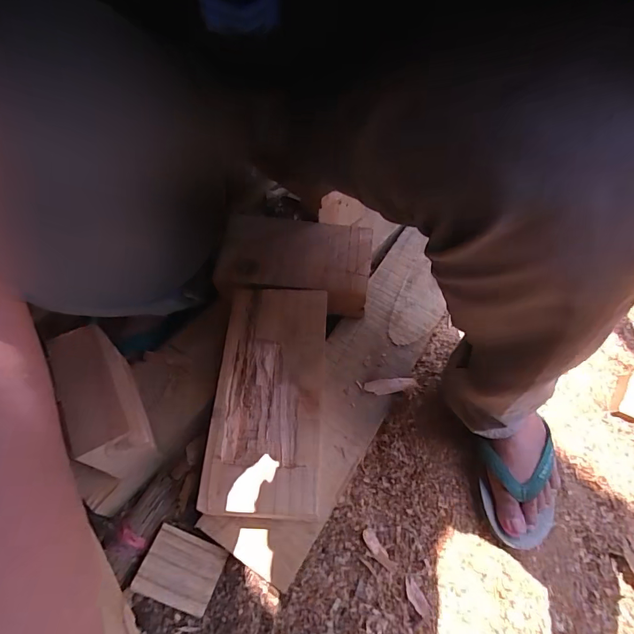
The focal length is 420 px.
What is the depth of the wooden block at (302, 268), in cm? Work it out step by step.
Endpoints: (221, 253), (370, 274)
Physical size: about 21.2 cm
Size in pixels = sqrt((370 - 221)^2 + (274 - 253)^2) = 150 px
Depth = focal length * physical size / size in pixels = 420 * 21.2 / 150 = 59.4 cm
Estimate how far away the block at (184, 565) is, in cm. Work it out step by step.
Endpoints: (144, 557), (215, 589)
Physical size: about 8.5 cm
Size in pixels = sqrt((215 - 144)^2 + (589 - 557)^2) = 78 px
Depth = focal length * physical size / size in pixels = 420 * 8.5 / 78 = 45.8 cm
